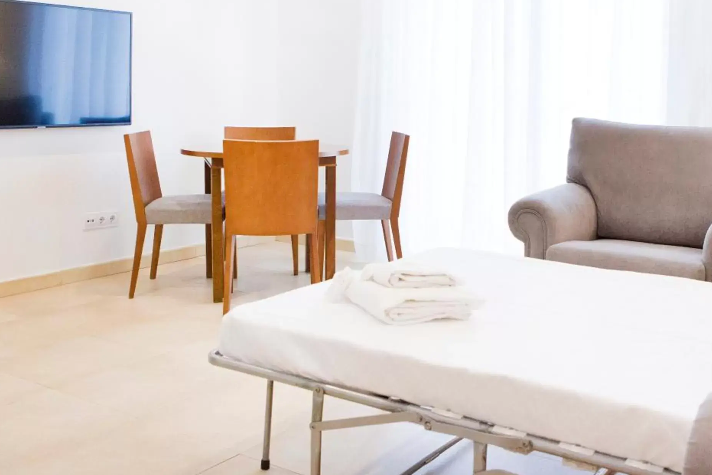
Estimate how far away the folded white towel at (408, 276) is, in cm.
201.2
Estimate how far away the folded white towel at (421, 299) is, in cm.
192.4
